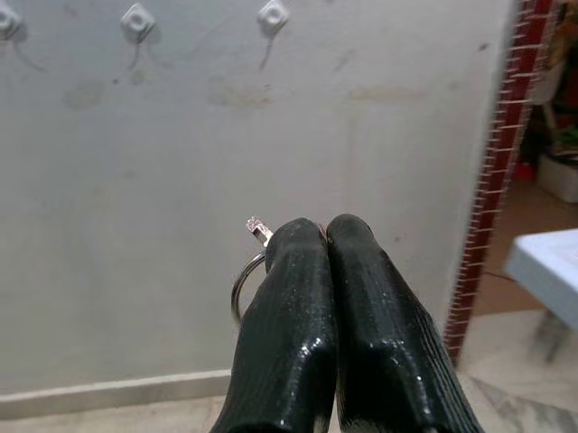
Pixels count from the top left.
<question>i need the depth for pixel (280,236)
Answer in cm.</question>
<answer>8.5</answer>
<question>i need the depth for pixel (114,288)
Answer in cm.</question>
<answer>85.5</answer>
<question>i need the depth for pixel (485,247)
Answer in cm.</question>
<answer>87.5</answer>
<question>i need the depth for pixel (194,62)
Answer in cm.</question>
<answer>66.3</answer>
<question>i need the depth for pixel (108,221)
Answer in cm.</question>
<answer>79.8</answer>
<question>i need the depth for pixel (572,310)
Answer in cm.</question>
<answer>33.0</answer>
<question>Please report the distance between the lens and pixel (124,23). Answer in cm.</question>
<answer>61.4</answer>
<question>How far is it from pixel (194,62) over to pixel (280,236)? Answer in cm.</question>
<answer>66.2</answer>
